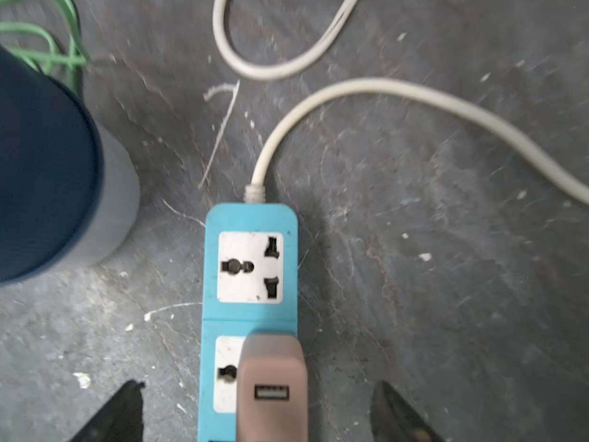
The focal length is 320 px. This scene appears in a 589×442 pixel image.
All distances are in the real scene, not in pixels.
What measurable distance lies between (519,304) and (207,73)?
0.750 feet

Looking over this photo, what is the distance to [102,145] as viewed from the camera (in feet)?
0.46

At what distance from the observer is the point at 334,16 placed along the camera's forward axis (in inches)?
8.17

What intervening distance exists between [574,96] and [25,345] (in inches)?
14.29

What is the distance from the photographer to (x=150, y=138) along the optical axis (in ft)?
0.63

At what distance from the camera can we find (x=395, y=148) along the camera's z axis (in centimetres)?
20.3

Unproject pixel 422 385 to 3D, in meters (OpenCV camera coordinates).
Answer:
(0.071, 0.087, 0.192)

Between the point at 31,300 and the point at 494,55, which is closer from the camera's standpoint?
the point at 31,300

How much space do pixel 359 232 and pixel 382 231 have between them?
1.4cm

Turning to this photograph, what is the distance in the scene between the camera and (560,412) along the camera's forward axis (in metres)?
0.20

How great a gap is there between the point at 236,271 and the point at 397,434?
0.10 m

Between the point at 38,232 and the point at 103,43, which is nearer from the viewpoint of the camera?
the point at 38,232

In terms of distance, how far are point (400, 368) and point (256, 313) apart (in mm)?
94

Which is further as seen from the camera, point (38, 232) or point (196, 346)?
point (196, 346)

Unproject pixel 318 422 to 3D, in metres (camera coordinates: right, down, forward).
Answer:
(0.012, 0.106, 0.185)

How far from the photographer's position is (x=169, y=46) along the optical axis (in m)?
0.20

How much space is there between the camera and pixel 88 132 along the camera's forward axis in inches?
5.01

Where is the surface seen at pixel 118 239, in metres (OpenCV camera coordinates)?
(-0.102, 0.010, 0.175)

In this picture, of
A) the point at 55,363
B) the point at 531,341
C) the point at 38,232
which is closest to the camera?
the point at 38,232

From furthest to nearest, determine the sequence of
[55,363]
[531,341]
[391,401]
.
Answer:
[531,341], [55,363], [391,401]

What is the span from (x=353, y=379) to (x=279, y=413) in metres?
0.09

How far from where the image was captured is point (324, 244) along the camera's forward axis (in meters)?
0.19

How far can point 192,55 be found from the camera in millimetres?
198
